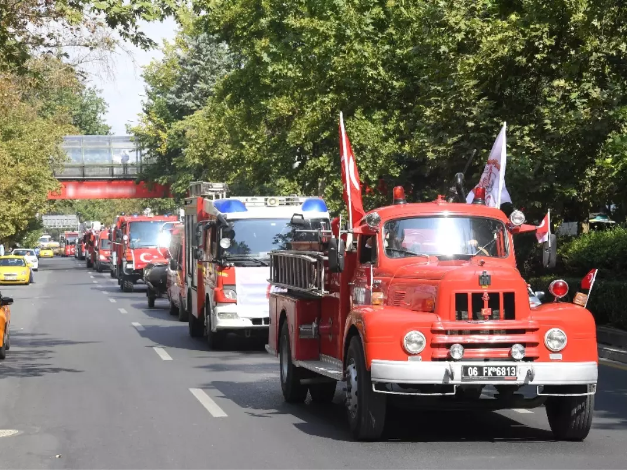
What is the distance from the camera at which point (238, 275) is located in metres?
20.7

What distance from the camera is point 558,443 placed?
10602mm

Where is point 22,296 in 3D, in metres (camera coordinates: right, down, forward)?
(-11.17, 2.38, 45.97)

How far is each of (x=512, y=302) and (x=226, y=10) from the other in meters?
35.7

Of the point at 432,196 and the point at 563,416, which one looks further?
the point at 432,196

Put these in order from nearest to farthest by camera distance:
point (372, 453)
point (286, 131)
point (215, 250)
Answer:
point (372, 453) → point (215, 250) → point (286, 131)

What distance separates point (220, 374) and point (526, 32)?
9503mm

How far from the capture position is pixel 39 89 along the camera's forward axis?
2124 centimetres

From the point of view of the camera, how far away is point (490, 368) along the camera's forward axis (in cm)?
1006

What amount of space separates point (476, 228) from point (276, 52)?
29.1 metres

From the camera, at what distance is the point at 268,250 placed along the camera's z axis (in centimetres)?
2088

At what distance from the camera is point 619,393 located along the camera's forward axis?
14385 mm

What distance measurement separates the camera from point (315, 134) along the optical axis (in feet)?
125

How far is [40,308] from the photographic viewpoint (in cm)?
3710

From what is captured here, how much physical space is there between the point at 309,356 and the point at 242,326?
7669 mm

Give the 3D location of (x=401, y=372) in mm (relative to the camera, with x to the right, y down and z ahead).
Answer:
(728, 1145, 10009)

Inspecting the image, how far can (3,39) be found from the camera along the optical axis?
17639mm

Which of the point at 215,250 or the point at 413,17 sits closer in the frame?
the point at 215,250

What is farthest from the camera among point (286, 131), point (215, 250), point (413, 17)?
point (286, 131)

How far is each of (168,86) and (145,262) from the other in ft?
113

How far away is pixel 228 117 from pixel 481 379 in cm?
3996

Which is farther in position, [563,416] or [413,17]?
[413,17]

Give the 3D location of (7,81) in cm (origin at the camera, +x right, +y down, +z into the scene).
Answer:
(-744, -373, 2914)
